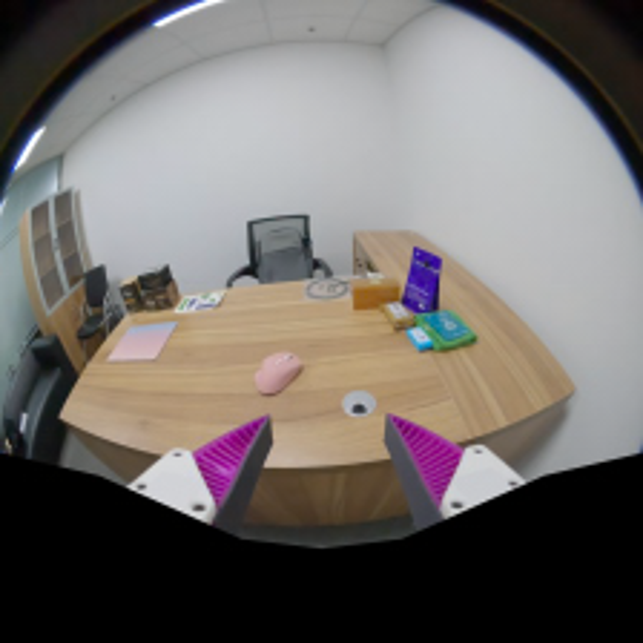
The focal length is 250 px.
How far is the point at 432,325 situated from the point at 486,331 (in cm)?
20.2

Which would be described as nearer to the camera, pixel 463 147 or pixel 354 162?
pixel 463 147

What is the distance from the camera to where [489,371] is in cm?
51.5

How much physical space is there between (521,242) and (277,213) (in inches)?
68.27

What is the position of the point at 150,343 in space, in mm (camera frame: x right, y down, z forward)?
(-573, 74, 696)

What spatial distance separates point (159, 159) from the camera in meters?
1.467

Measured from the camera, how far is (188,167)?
1.574 meters

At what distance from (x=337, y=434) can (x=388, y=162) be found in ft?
6.616

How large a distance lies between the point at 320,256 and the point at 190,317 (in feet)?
4.743

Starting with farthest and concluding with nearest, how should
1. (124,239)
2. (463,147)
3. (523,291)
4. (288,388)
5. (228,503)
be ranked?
(124,239)
(463,147)
(523,291)
(288,388)
(228,503)

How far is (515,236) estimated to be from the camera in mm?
688

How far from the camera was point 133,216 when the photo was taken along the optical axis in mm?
1705

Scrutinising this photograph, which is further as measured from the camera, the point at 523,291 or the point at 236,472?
the point at 523,291

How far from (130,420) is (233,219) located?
1813 mm

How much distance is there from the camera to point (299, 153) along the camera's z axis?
64.09 inches

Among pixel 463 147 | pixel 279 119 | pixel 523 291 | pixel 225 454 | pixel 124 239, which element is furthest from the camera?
pixel 124 239

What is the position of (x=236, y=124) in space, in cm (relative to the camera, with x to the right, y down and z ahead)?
(-67.6, -155.6, 143.6)

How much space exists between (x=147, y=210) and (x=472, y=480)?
2559 mm

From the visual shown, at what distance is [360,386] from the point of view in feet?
1.731

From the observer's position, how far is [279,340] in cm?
68.1

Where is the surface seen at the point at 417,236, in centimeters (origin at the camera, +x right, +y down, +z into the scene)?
(64.5, -56.7, 154.3)

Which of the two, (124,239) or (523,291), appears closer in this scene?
(523,291)

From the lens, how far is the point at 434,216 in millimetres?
1338
